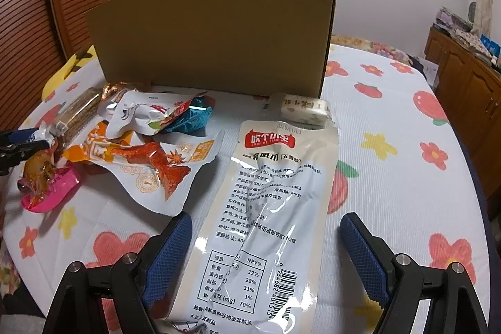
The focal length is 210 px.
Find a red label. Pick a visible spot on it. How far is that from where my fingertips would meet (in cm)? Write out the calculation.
Where the fingertips would meet: at (267, 216), depth ≈ 12.9 cm
Red label: at (255, 139), depth ≈ 15.9 cm
Ahead = object depth - fingertip depth = 15.9 - 12.9 = 3.0 cm
Right of the fingertips ≈ -0.9 cm
Down from the fingertips ≈ -5.0 cm
Distance = √(ahead² + right² + down²) = √(3.0² + (-0.9)² + (-5.0)²) = 5.9 cm
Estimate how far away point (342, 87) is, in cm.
22.0
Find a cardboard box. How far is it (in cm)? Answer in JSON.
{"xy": [253, 31], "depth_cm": 15.0}
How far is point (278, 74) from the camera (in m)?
0.176
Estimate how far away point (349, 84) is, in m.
0.226
